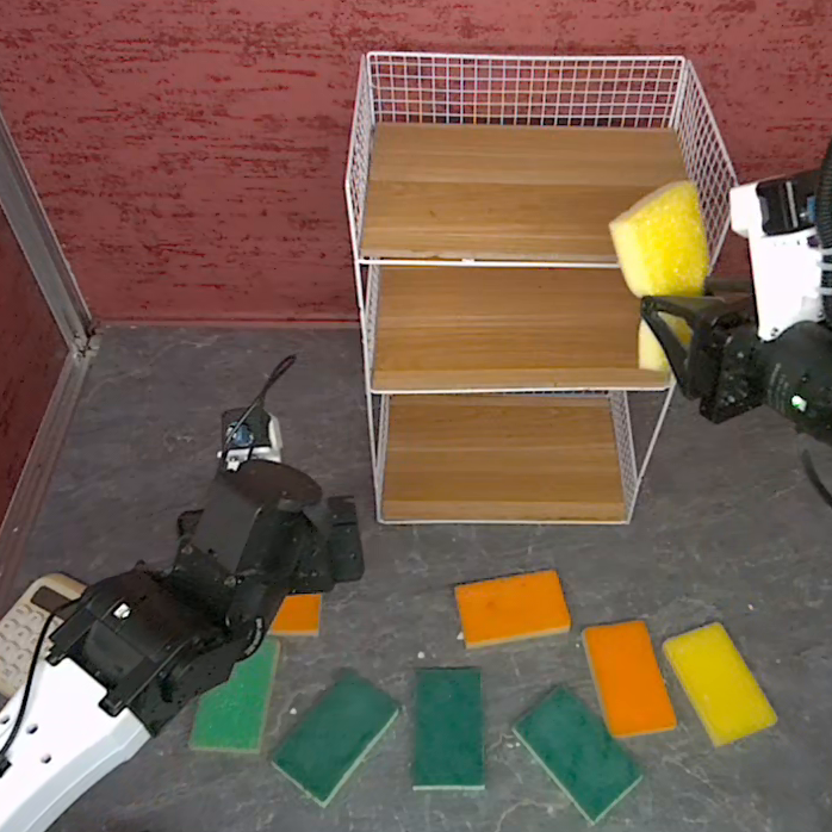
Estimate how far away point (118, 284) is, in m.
1.23
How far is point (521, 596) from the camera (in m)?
0.95
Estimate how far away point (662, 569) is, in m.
1.00
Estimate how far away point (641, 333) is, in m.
0.60
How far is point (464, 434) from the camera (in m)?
1.11
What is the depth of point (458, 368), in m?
0.86
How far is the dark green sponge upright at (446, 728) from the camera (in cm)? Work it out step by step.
Physical span ~ 11.8 cm
Edge pixels: (446, 666), (446, 790)
Span in the image = 790 - 666 = 124 px
Focal length ~ 860 px
Depth = focal length * physical span / span in the image = 860 * 11.8 / 124 = 81.8 cm
